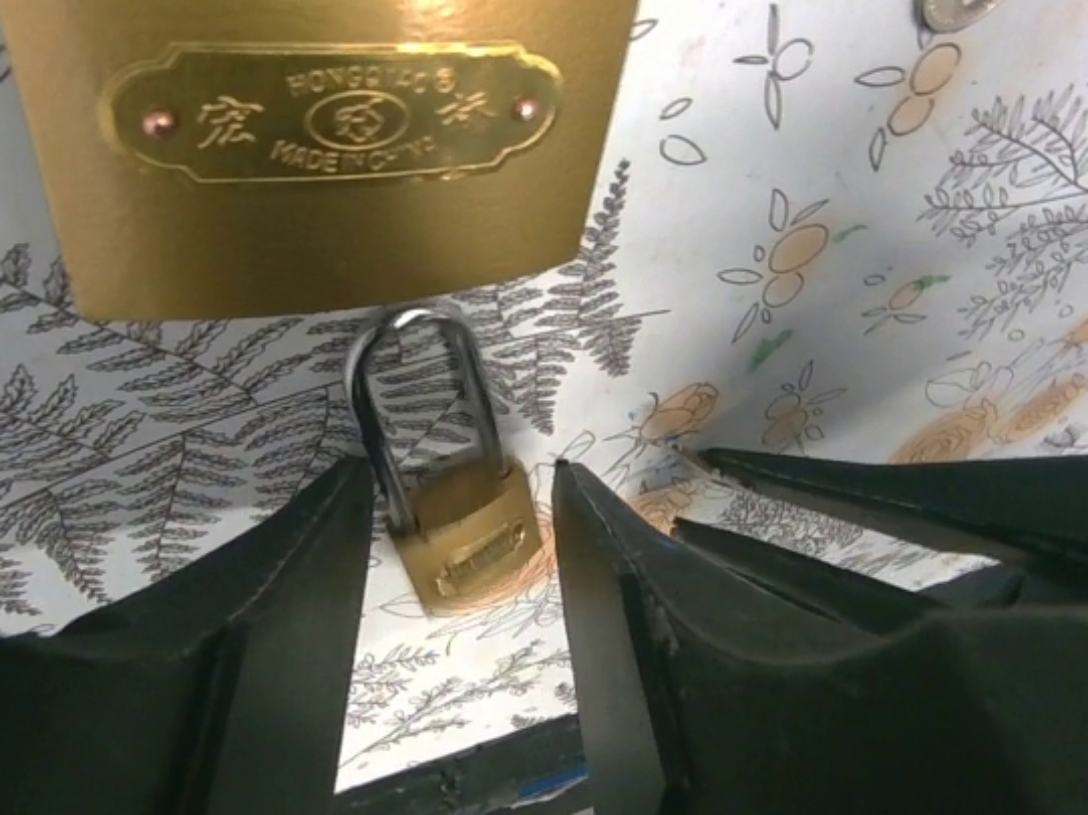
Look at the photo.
Give the pixel coordinates of the small brass padlock.
(453, 526)

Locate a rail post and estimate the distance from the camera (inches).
I don't see any rail post in this image.

Where in the image can you see a plate?
(332, 109)

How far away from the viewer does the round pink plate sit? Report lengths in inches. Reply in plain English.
I can't spot any round pink plate.

